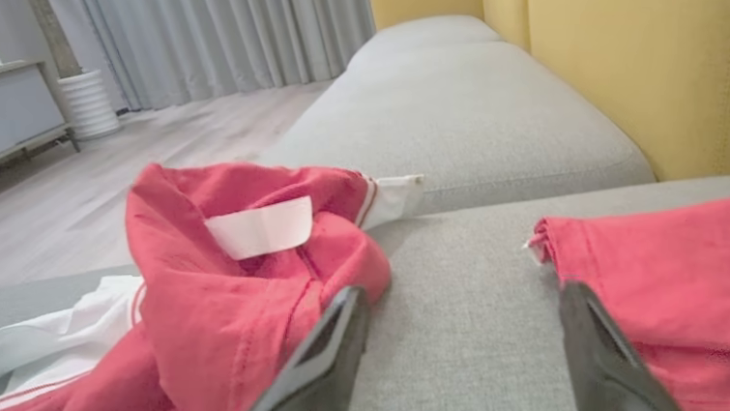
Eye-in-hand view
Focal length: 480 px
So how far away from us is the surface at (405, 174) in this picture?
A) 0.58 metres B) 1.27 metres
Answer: A) 0.58 metres
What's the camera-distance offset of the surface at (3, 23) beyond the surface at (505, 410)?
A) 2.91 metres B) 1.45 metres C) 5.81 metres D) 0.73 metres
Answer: A) 2.91 metres
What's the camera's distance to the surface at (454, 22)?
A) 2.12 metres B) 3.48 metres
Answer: A) 2.12 metres
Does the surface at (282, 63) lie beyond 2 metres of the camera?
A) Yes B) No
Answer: A) Yes
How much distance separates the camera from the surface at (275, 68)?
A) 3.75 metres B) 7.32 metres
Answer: A) 3.75 metres
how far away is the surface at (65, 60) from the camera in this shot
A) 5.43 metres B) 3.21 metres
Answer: B) 3.21 metres
